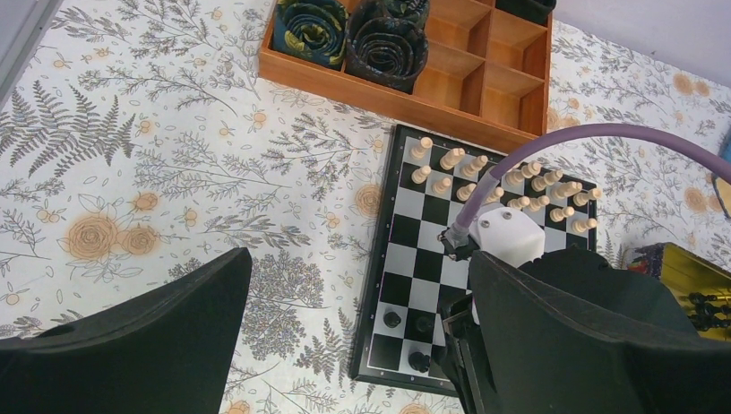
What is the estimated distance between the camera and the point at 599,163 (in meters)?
0.536

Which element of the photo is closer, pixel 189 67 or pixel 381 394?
pixel 381 394

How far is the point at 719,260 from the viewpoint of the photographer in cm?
54.2

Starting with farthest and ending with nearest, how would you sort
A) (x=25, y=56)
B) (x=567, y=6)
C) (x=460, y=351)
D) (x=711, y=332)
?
(x=567, y=6)
(x=711, y=332)
(x=25, y=56)
(x=460, y=351)

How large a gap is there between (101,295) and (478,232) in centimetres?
33.7

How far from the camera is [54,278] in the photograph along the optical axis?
0.345 metres

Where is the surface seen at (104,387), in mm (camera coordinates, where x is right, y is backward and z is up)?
(-45, -66, -31)

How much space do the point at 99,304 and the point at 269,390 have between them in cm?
17.4

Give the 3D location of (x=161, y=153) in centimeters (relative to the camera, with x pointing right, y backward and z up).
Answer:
(-21.0, -39.6, 5.5)

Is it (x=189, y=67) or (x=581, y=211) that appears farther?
(x=581, y=211)

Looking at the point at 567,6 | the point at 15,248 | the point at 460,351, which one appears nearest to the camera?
the point at 460,351

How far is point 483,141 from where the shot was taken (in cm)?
48.1

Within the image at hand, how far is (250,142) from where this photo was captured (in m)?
0.422

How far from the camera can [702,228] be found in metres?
0.551

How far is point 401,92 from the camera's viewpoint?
42.7 centimetres

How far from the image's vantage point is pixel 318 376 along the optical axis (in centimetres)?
37.6

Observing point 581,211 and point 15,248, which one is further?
point 581,211

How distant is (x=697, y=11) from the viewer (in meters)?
0.541

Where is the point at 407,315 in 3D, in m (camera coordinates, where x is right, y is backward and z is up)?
(0.043, -0.396, -0.112)

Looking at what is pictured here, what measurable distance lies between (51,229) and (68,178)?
5.1 centimetres

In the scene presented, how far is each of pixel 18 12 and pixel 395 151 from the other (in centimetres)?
43.6

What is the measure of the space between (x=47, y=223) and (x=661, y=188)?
2.471 feet
